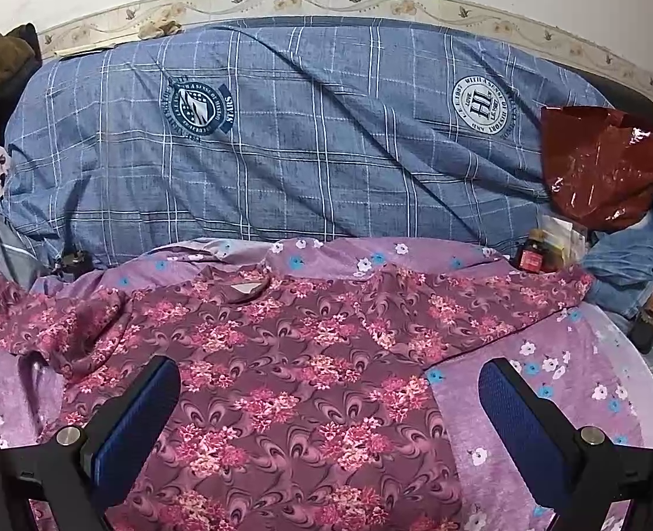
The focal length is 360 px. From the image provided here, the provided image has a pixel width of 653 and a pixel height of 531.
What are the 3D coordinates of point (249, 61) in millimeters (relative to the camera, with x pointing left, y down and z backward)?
(139, -367, -563)

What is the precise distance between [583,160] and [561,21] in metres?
0.607

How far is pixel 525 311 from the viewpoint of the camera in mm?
487

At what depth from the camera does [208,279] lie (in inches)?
21.59

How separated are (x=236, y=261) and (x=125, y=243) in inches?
9.15

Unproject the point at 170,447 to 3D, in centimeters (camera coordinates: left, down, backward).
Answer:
(15.7, 18.5, -30.4)

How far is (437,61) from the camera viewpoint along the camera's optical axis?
0.593 metres

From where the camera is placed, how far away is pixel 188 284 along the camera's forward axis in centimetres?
53.3

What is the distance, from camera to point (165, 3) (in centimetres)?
66.2

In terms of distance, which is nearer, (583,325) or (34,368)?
(34,368)

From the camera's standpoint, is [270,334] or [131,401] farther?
[270,334]

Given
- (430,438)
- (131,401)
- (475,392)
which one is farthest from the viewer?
(475,392)

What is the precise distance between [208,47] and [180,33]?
0.158 metres

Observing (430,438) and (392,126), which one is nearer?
(430,438)

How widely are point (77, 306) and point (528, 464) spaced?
0.514m

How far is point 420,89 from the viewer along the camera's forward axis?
59.2 centimetres

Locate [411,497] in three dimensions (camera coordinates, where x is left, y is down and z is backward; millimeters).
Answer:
(-78, 216, -276)

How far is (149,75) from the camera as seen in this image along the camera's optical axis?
1.802 feet

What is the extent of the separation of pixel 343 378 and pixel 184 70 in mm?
585

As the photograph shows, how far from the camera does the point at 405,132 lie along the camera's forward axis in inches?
22.94

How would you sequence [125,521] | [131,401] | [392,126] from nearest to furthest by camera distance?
[131,401]
[125,521]
[392,126]

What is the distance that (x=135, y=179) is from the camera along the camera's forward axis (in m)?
0.576

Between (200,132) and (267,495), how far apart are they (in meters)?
0.559
